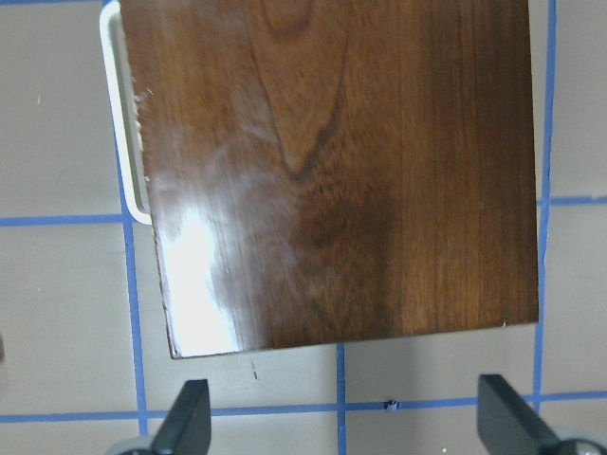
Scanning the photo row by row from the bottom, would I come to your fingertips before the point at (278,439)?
no
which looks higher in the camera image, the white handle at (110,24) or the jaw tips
the white handle at (110,24)
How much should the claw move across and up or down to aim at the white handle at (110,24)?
left 6.4in / up 7.6in
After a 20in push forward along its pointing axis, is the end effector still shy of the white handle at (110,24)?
no
